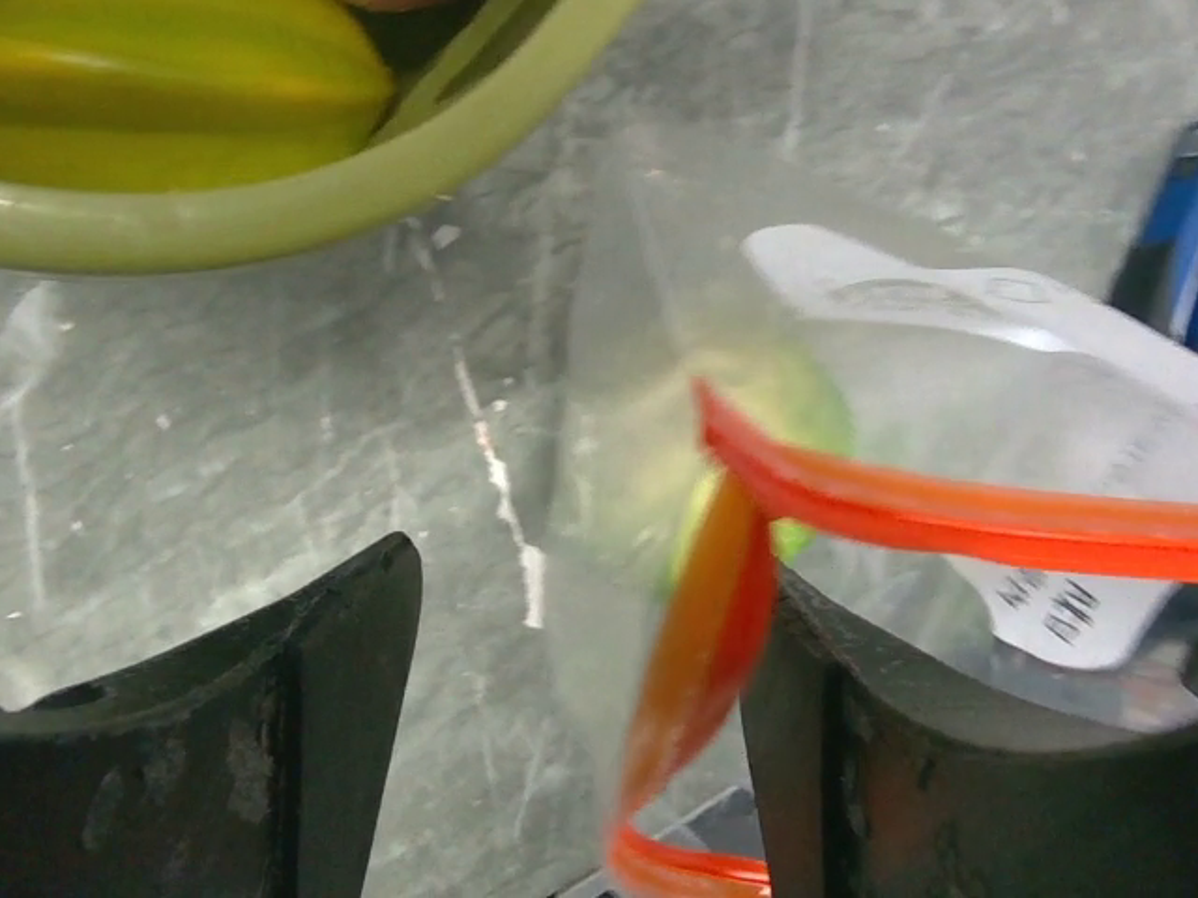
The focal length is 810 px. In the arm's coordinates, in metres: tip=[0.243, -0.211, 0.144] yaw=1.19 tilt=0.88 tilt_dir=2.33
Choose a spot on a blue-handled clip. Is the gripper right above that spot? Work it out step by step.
Blue-handled clip: pixel (1182, 272)
Spot straight below the gripper: (403, 464)
Offset right in the image ≈ 0.396 m
Offset up in the image ≈ 0.085 m
Image right, in the arm's axes = (cos(yaw), sin(yaw)) = (cos(1.19), sin(1.19)) = (0.372, 0.928)
Image up, in the arm's axes = (-sin(yaw), cos(yaw)) = (-0.928, 0.372)
Move = offset right · image right + offset up · image up = 0.396 · (0.372, 0.928) + 0.085 · (-0.928, 0.372) = (0.068, 0.399) m
Target = tip + move = (0.243, -0.211) + (0.068, 0.399) = (0.311, 0.188) m
Distance to move = √(0.068² + 0.399²) = 0.405 m
Lined up (within 0.02 m)? 0.405 ≥ 0.02, so no
